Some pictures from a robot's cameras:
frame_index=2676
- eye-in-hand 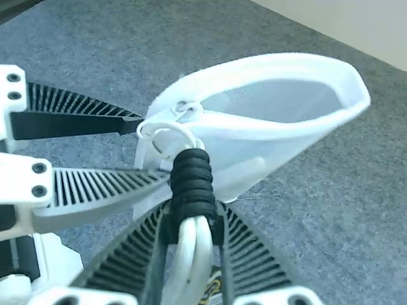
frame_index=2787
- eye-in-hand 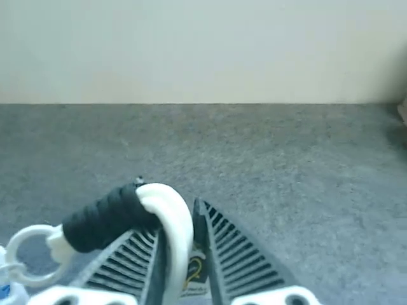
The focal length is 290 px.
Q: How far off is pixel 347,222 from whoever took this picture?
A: 33.1 centimetres
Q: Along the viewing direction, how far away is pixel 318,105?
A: 47.8 centimetres
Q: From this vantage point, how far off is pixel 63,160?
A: 40.9 centimetres
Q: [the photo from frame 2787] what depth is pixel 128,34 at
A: 39.9 centimetres
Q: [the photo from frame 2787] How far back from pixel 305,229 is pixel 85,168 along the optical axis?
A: 7.1 centimetres
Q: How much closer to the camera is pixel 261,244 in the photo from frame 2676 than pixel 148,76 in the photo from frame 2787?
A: 35.9 centimetres
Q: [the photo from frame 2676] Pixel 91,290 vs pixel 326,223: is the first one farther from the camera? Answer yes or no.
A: No
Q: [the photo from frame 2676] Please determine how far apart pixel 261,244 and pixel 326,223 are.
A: 25.8 centimetres
